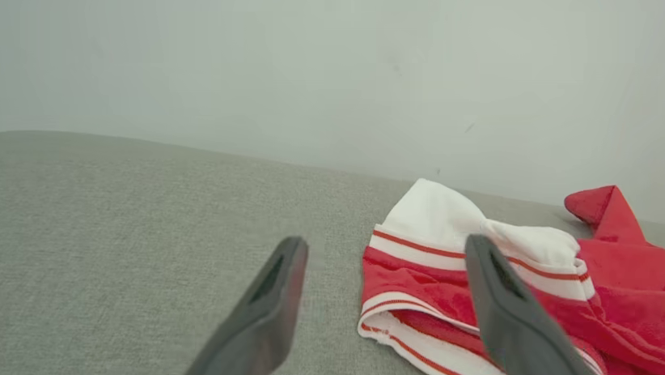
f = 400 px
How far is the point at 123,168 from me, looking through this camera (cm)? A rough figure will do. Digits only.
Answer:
33
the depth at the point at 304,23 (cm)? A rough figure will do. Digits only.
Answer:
58
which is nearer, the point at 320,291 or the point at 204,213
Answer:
point at 320,291
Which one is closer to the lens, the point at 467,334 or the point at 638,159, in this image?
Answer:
point at 467,334
